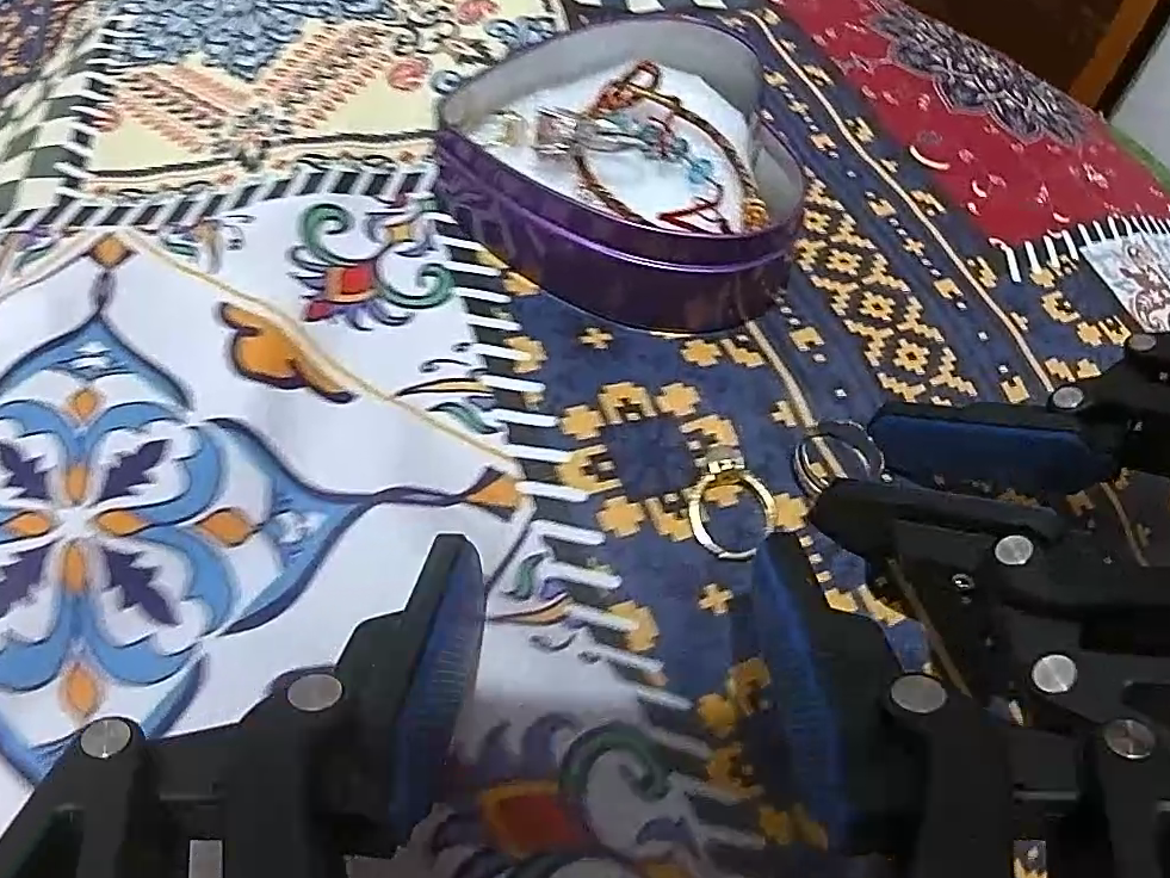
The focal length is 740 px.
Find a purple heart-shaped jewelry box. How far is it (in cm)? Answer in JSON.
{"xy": [641, 276], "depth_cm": 17.0}
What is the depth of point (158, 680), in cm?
9.5
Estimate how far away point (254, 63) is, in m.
0.21
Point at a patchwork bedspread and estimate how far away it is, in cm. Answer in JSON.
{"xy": [150, 357], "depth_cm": 14.0}
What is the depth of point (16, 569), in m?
0.09
